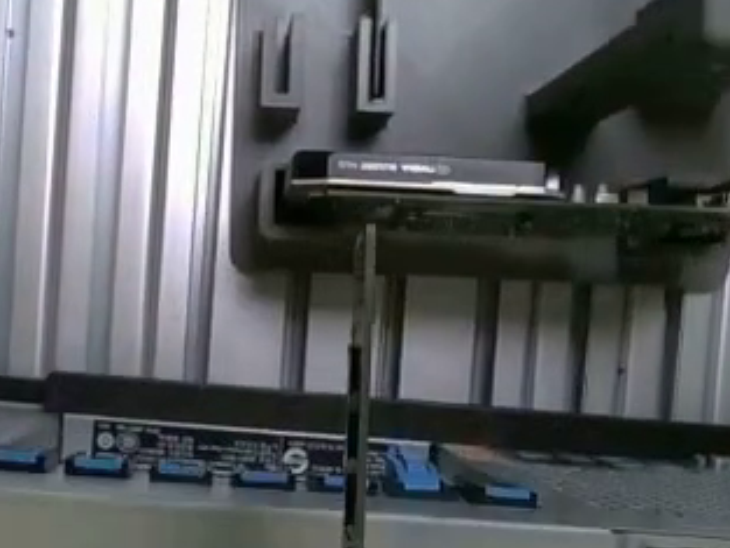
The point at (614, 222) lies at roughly 33.4 cm from the camera.
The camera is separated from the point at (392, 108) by 35.4 cm.
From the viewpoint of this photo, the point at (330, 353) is 37.6 cm away.
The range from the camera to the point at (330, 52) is 37.2 cm.
